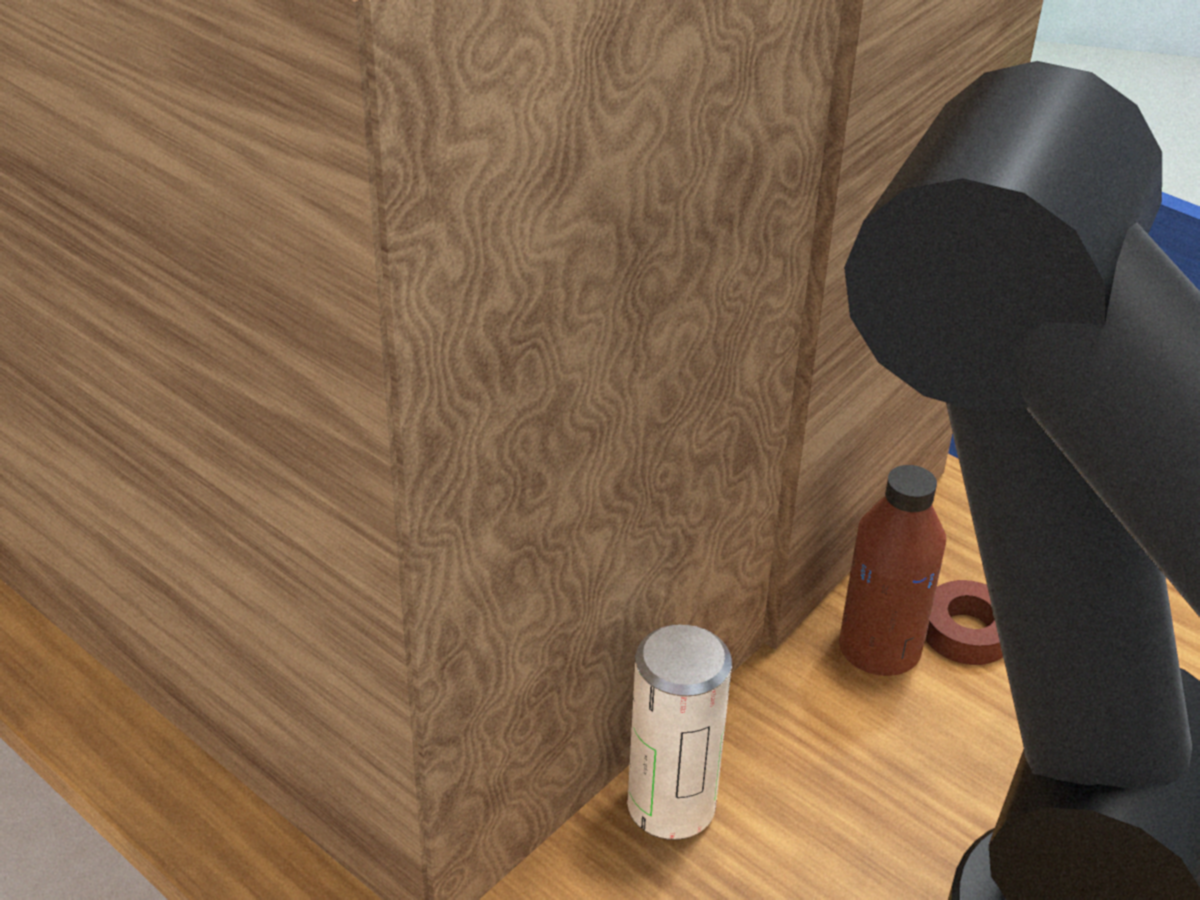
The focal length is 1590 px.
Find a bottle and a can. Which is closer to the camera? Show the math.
Bottle: at (894, 576), depth ≈ 99.1 cm
Can: at (677, 730), depth ≈ 87.5 cm
Depths: 87.5 < 99.1
Closer: can
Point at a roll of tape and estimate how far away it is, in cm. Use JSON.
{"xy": [959, 636], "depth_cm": 105.0}
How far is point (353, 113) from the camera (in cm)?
56.9
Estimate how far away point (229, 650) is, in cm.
88.2
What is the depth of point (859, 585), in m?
1.015
